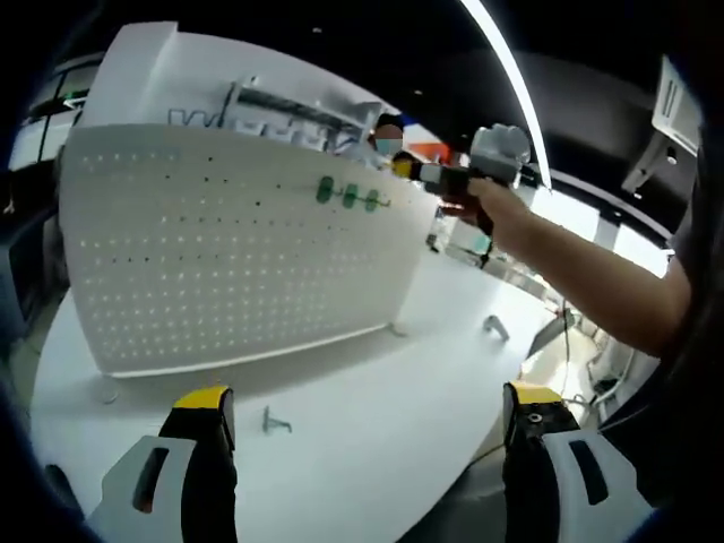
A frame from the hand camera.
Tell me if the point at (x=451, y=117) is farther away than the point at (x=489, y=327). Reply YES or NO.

YES

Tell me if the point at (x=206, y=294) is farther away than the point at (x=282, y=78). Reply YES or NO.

NO

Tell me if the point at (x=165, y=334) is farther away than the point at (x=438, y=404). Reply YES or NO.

NO

